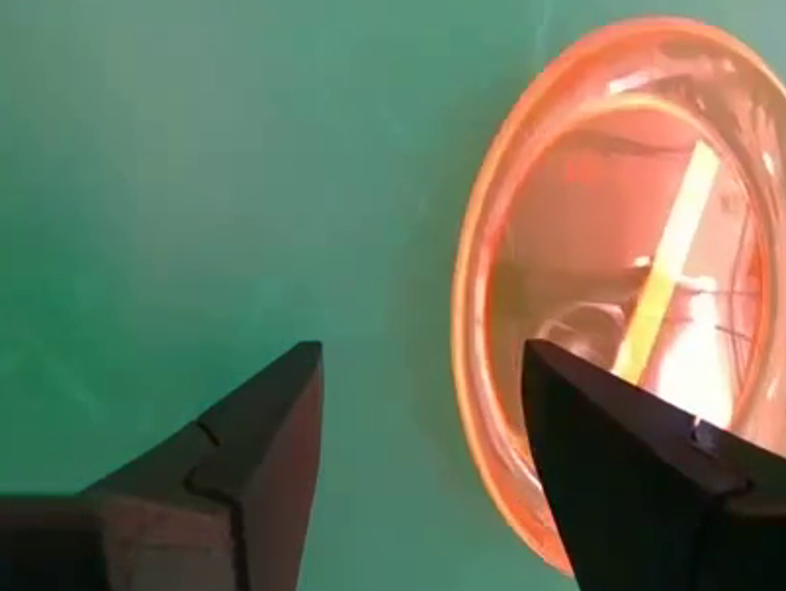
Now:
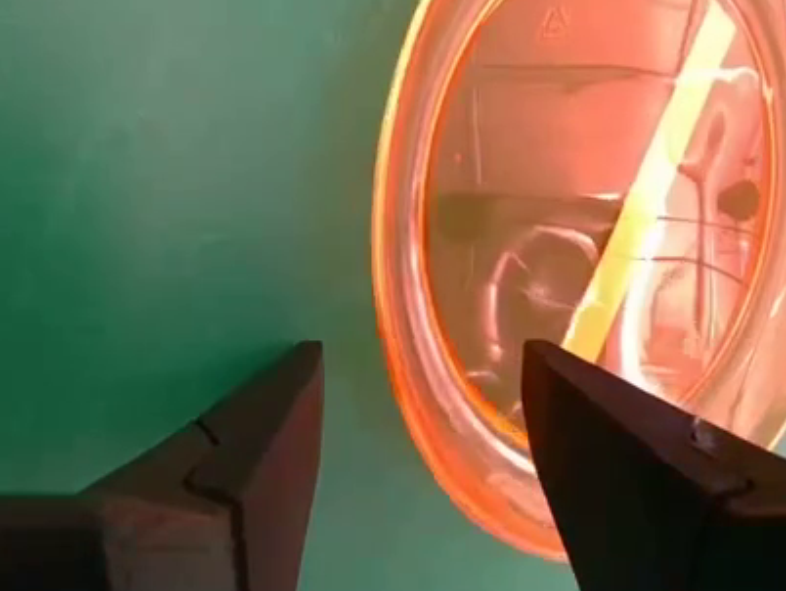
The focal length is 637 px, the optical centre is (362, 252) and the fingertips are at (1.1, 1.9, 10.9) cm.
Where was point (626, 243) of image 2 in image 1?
[650, 319]
